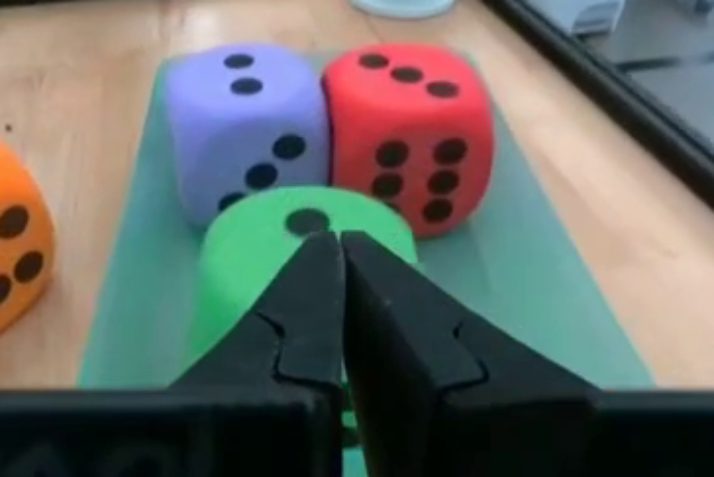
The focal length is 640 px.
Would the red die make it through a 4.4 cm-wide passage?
nope
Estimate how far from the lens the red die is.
approximately 31.3 cm
